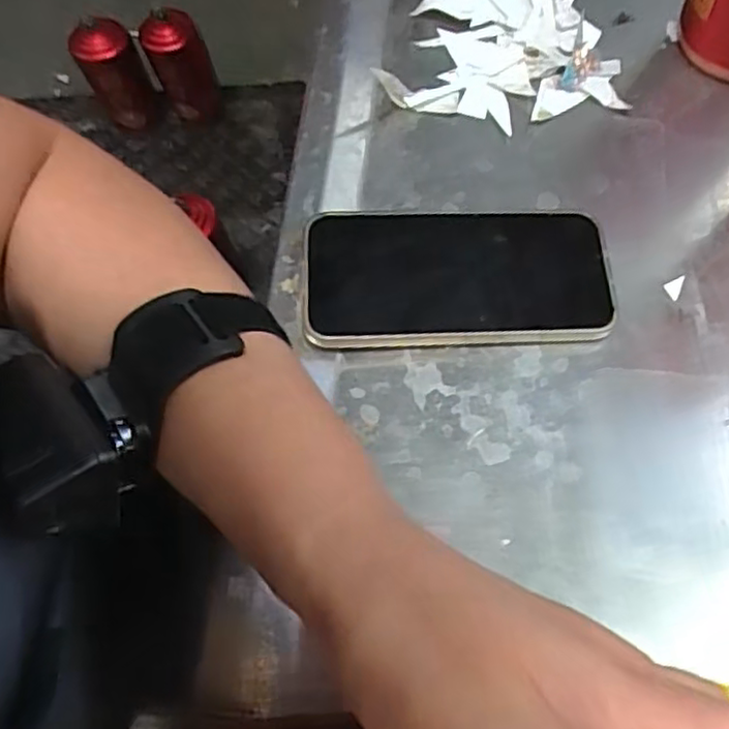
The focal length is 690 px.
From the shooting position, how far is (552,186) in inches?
15.32

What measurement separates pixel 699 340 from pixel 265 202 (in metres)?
0.812

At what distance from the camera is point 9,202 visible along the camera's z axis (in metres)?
0.270

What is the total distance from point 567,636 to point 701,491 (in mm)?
175

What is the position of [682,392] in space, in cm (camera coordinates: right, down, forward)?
(16.1, 1.4, 33.4)

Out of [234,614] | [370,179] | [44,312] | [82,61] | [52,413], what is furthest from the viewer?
[82,61]

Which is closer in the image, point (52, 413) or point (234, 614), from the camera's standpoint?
point (52, 413)

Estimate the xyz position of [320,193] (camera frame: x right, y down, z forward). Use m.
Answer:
(-0.023, -0.093, 0.381)

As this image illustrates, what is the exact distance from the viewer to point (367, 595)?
0.588 ft

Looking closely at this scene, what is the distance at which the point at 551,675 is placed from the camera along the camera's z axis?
0.160 m

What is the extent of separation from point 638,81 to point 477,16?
11.0 cm

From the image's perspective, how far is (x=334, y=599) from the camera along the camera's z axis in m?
0.183

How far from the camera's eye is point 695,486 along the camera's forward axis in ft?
1.023

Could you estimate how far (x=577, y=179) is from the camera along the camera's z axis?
1.286ft

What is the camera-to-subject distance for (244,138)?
1.122 metres

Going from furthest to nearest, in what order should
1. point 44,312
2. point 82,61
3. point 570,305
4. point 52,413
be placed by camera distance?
point 82,61, point 570,305, point 44,312, point 52,413

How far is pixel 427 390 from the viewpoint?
0.339m

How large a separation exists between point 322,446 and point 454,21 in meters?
0.328

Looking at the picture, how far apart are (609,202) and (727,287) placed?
82 mm

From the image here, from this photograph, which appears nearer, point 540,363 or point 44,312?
point 44,312

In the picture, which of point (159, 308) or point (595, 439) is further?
point (595, 439)

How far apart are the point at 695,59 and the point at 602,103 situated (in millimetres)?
74

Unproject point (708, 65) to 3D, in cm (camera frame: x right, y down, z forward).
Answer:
(21.8, -18.9, 41.5)
